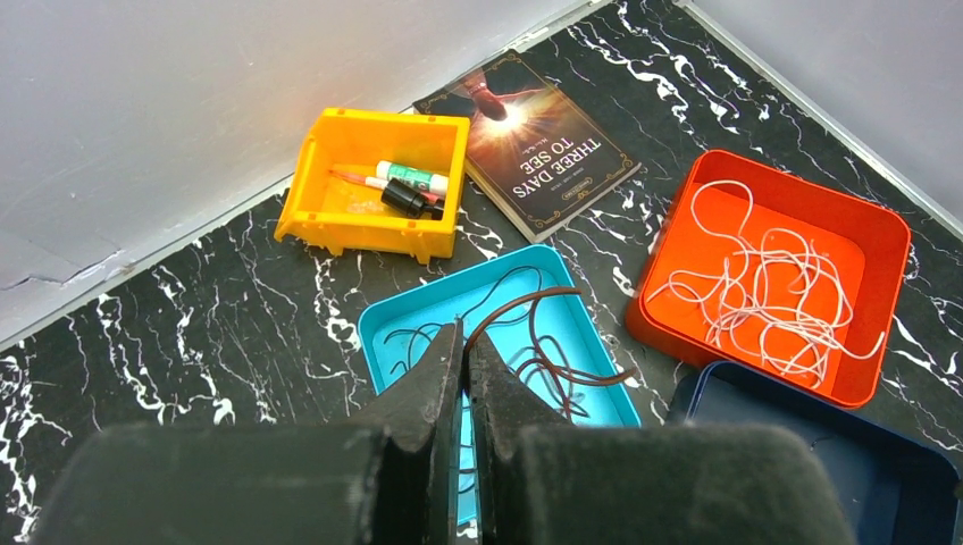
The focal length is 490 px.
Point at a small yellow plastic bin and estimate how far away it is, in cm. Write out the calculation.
Location: (335, 216)
Edge pixels: (365, 248), (378, 113)
Size in the image = √((378 − 365)² + (248 − 113)²) = 136 px
True size ≈ 12.7 cm
Depth = focal length × true size ÷ size in the image = 490 × 12.7 ÷ 136 = 45.8 cm
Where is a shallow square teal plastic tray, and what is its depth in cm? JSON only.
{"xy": [529, 269], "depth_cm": 47.1}
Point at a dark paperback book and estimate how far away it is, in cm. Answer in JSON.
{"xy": [546, 164], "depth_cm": 50.8}
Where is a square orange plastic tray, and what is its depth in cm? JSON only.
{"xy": [857, 233], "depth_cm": 44.9}
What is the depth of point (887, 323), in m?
0.380
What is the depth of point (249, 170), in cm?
51.6
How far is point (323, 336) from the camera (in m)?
0.464
